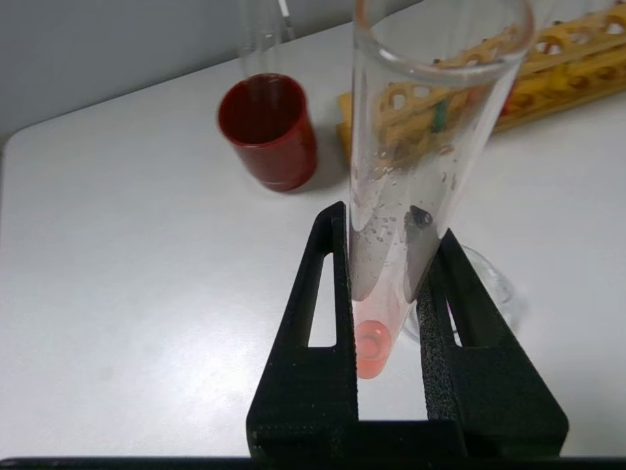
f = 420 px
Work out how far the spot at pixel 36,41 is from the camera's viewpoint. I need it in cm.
Approximately 45.9 centimetres.
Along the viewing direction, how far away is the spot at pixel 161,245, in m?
I'd estimate 0.445 metres.
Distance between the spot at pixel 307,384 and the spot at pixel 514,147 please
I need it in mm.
About 407 millimetres apart.
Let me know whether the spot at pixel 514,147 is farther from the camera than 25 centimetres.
yes
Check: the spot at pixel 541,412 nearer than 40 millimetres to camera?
no
